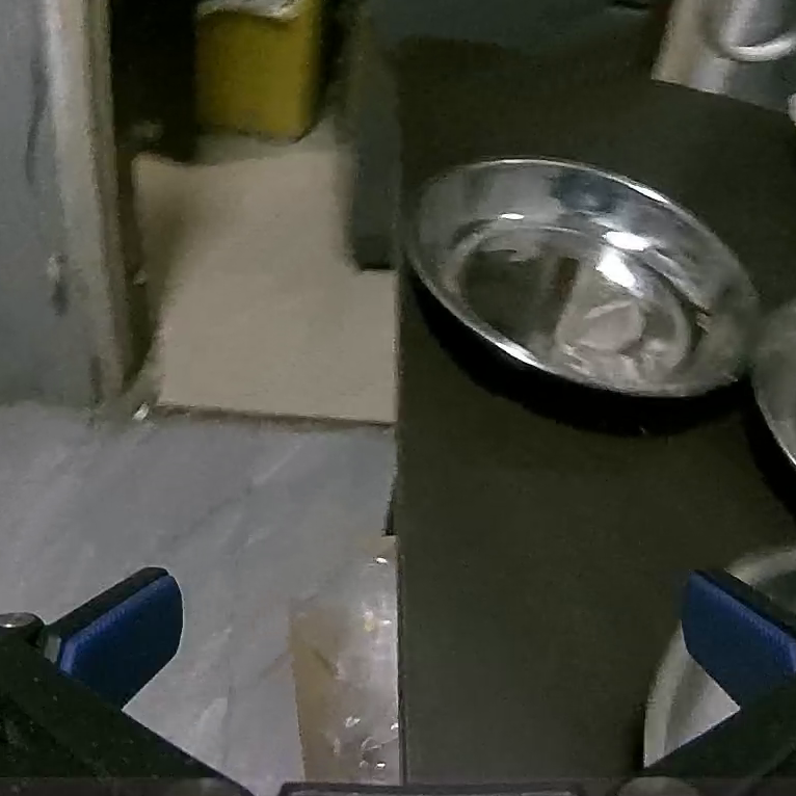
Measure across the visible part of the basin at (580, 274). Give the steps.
Real size ≈ 16.7 cm
Edge pixels: (410, 218), (754, 332)
Apparent size = √((754 − 410)² + (332 − 218)²) = 362 px
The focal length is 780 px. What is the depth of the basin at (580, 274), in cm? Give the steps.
Distance from the camera = focal length × real size / apparent size = 780 × 16.7 / 362 = 36.0 cm
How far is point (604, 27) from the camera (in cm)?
114.3
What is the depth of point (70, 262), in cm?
100.4
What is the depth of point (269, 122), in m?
1.787
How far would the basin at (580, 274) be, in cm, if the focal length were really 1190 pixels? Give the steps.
Distance from the camera = focal length × real size / apparent size = 1190 × 16.7 / 362 = 54.9 cm
